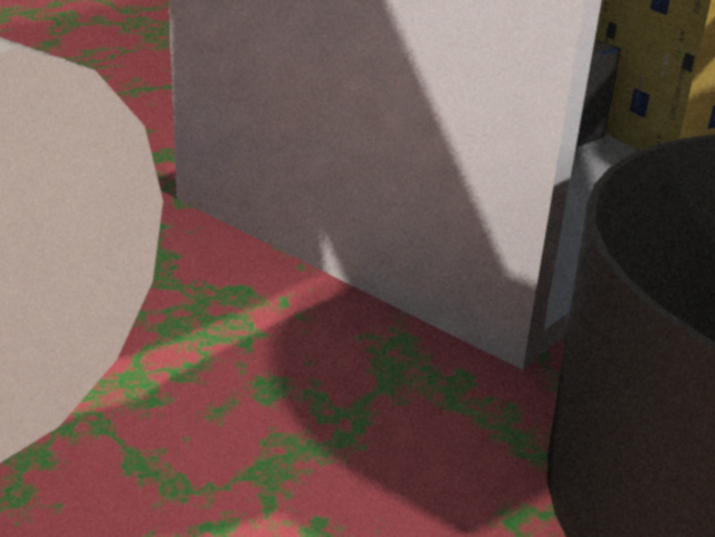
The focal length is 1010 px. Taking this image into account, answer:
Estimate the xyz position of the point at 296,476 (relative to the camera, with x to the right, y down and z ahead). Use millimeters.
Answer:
(-24, 82, 399)

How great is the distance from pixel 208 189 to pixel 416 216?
0.151m

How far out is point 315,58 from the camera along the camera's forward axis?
1.588 ft

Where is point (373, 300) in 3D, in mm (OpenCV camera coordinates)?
(8, 16, 514)

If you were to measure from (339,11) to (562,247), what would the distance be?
178mm

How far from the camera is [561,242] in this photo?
54.8cm

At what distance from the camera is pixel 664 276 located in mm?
447

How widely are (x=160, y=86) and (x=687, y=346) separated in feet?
1.794

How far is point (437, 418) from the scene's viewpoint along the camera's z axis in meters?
0.435

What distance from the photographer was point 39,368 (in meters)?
0.258

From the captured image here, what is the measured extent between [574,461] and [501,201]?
126 millimetres

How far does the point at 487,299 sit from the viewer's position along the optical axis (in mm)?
468

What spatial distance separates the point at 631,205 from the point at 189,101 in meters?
0.260

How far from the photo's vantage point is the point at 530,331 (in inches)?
18.10

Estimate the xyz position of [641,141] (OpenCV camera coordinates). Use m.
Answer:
(0.182, -0.081, 0.656)

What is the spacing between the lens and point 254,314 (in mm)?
497

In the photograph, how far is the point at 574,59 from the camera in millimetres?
395

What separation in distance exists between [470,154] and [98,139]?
227 millimetres
